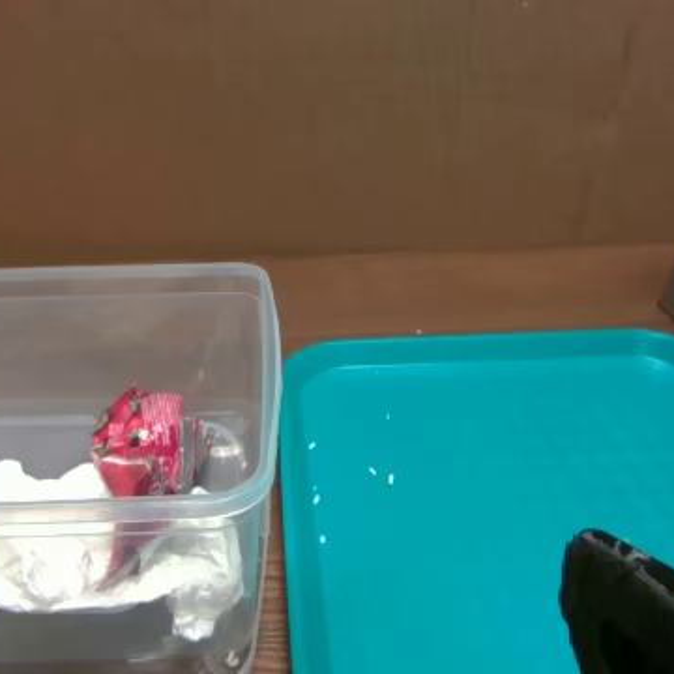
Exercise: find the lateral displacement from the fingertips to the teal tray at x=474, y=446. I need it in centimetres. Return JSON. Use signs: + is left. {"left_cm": -11.7}
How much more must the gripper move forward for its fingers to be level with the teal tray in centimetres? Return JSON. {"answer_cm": 22.3}
